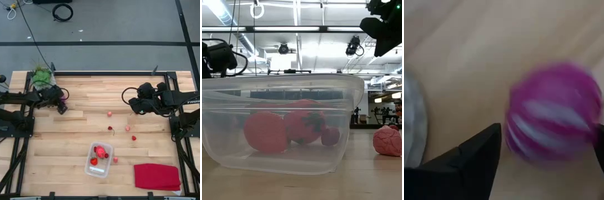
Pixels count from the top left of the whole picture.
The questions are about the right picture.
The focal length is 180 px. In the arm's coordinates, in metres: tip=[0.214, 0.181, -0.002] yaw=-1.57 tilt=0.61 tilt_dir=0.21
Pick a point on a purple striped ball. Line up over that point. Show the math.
Purple striped ball: pixel (552, 119)
Spot straight below the gripper: (547, 132)
Error right in the picture ~ 0.004 m
Error up in the picture ~ 0.005 m
Picture right, in the arm's axes = (cos(yaw), sin(yaw)) = (cos(-1.57), sin(-1.57)) = (0.001, -1.000)
Picture up, in the arm's axes = (-sin(yaw), cos(yaw)) = (1.000, 0.001)
Move = error right * picture right + error up * picture up = 0.004 * (0.001, -1.000) + 0.005 * (1.000, 0.001) = (0.005, -0.004) m
Goal = tip + move = (0.214, 0.181) + (0.005, -0.004) = (0.219, 0.177) m
Length of the move = sqrt(0.005**2 + (-0.004)**2) = 0.006 m
Lined up before moving (within 0.02 m)? 0.006 < 0.02, so yes
